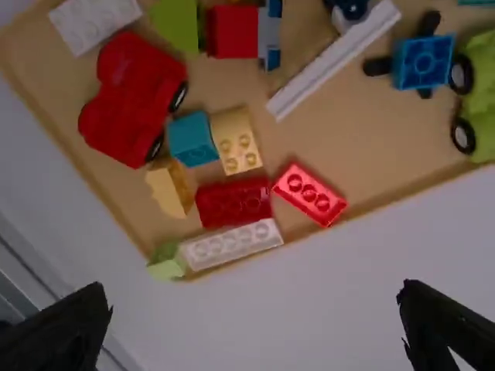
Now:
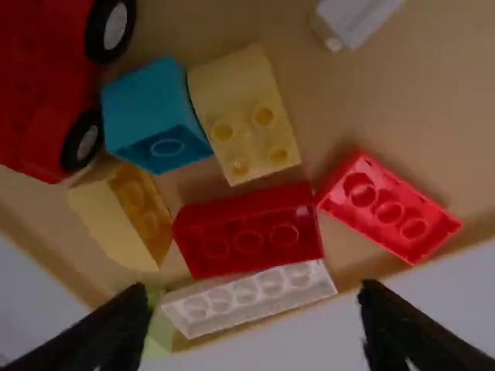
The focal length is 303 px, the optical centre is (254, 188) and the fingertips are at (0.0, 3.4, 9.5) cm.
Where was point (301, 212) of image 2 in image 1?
[261, 191]
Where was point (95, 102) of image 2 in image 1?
[162, 130]
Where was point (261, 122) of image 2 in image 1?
[243, 144]
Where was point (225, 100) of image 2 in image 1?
[227, 133]
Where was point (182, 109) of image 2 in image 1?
[207, 137]
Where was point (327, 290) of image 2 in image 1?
[277, 241]
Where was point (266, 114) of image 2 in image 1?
[246, 141]
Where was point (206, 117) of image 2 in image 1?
[217, 141]
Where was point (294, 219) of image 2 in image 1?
[258, 195]
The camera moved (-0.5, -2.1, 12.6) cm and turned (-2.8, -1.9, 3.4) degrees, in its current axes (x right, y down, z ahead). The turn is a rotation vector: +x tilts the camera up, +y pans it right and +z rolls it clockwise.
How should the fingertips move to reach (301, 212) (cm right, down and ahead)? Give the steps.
Match in image 1: (261, 191)
Lens distortion: small
Corrected for the turn = (261, 191) rotated by (2.8, 1.9, -3.4) degrees = (271, 175)
Shift in y = 175 - 212 = -37 px
Pixels from centre = 175 - 188 = -13 px
Depth = (focal length * move down - pixels from centre * move ahead) / shift = (303 * (-2.1) - (-13) * 12.6) / (-37) = (-636.3 - (-163.8)) / (-37) = -472.5 / (-37) = 12.8 cm
Right of the camera = (x - centre x) * depth / focal length = (301 - 254) * 12.8 / 303 = 2.0 cm
Down from the camera = (y - centre y) * depth / focal length = (212 - 188) * 12.8 / 303 = 1.0 cm
From the fingertips = (right, down, depth) - fingertips = (2.0, 1.0, 12.8) - (0.0, 3.4, 9.5) = (2.0, -2.4, 3.3) cm
Between the fingers? no
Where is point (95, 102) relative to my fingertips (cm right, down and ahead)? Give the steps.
Match in image 1: (162, 130)
Lens distortion: small
Corrected for the turn = (162, 130) rotated by (2.8, 1.9, -3.4) degrees = (168, 120)
Shift in x = 168 - 95 = 73 px
Pixels from centre = 168 - 254 = -86 px
Depth = (focal length * move right - pixels from centre * move ahead) / shift = (303 * (-0.5) - (-86) * 12.6) / 73 = (-151.5 - (-1083.6)) / 73 = 932.1 / 73 = 12.8 cm
Right of the camera = (x - centre x) * depth / focal length = (95 - 254) * 12.8 / 303 = -6.7 cm
Down from the camera = (y - centre y) * depth / focal length = (102 - 188) * 12.8 / 303 = -3.6 cm
From the fingertips = (right, down, depth) - fingertips = (-6.7, -3.6, 12.8) - (0.0, 3.4, 9.5) = (-6.7, -7.0, 3.3) cm
Between the fingers? no
